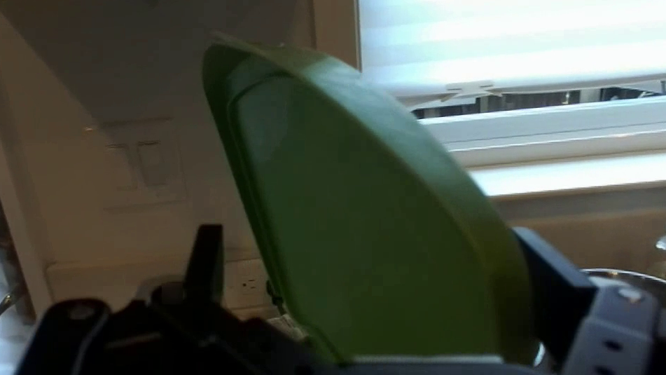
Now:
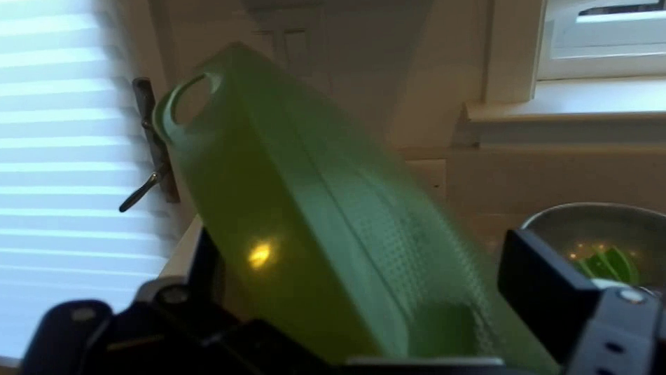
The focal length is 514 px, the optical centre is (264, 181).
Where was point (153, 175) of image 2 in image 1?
[7, 297]
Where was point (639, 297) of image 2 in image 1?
on the gripper
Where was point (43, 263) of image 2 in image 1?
out of view
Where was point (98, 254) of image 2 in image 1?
out of view
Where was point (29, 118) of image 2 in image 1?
out of view
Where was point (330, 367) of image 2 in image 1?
on the gripper
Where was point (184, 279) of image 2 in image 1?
on the gripper
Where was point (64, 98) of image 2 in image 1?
out of view
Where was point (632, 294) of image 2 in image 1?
on the gripper
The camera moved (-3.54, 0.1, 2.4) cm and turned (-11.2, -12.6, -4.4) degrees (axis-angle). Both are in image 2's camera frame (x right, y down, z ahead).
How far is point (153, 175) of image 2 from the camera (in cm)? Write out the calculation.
Match in image 1: (7, 297)
Lens distortion: small
Without the rotation = (7, 297) rotated by (11.2, 12.6, 4.4) degrees = (136, 176)
Parallax in x = 136 − 153 = -17 px
Pixels from centre = 136 − 264 = -128 px
Depth = (focal length × move right − pixels from centre × move ahead) / parallax = (514 × (-3.54) − (-128) × 2.4) / (-17) = (-1819.56 − (-307.2)) / (-17) = -1512.36 / (-17) = 89.0 cm
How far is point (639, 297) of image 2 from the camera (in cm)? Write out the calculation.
Match in image 1: it moves with the camera, so can't triangulate
Estimated depth ≈ 11.5 cm
